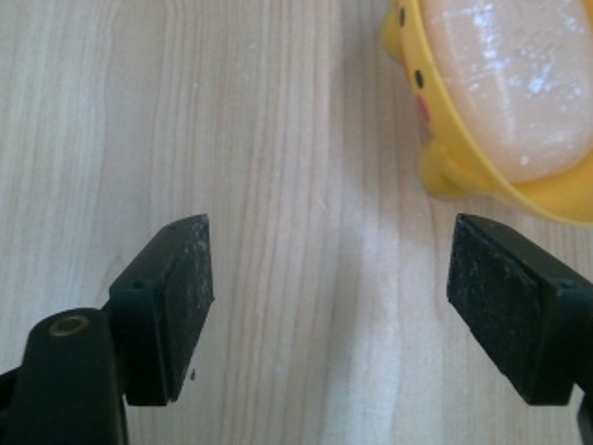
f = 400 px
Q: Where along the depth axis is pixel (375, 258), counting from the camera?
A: 16.3 centimeters
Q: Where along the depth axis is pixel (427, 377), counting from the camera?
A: 15.7 centimeters
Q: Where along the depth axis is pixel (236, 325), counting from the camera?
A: 15.7 centimeters
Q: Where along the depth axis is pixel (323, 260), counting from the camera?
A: 16.2 centimeters
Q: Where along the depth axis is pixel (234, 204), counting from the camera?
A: 16.4 centimeters
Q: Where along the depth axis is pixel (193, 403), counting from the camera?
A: 15.3 centimeters
